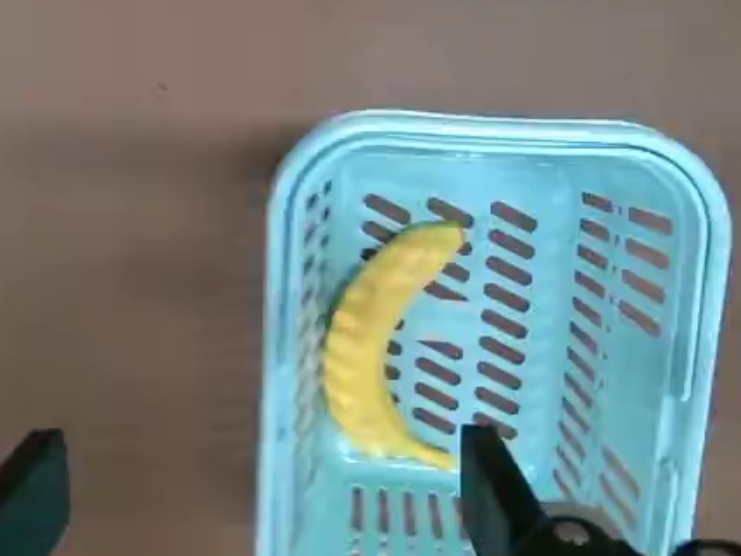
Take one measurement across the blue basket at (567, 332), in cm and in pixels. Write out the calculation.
Physical size ≈ 19.5 cm
Edges: (265, 357), (712, 373)
Size in the image = √((712 − 265)² + (373 − 357)²) = 447 px
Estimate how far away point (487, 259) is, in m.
0.432
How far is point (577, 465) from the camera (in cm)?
39.5
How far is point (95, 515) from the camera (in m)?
0.485
